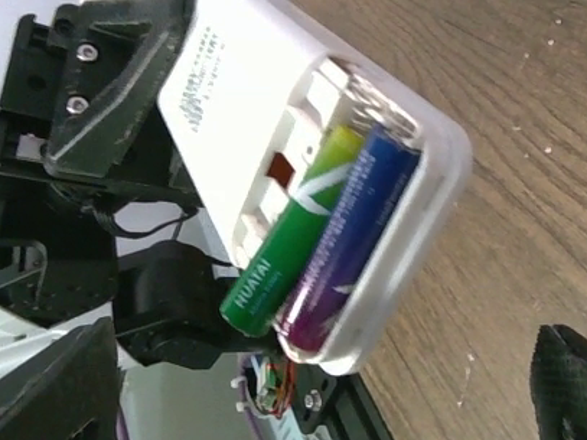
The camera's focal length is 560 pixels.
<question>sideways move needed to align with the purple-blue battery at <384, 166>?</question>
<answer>right 0.6 cm</answer>
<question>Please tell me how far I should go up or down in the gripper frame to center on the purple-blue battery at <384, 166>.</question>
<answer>up 3.1 cm</answer>
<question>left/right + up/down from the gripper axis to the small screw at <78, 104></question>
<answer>left 9.6 cm / up 0.3 cm</answer>
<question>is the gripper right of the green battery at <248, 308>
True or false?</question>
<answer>true</answer>
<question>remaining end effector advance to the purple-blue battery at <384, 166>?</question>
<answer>1.0 cm</answer>
